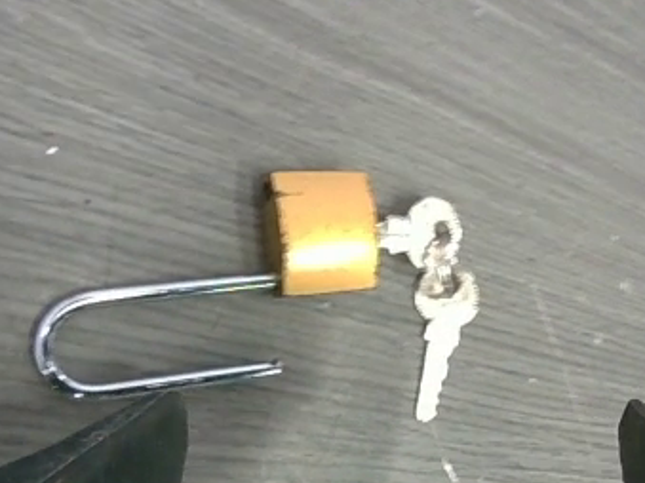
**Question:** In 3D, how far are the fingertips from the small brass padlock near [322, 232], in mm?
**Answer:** 51

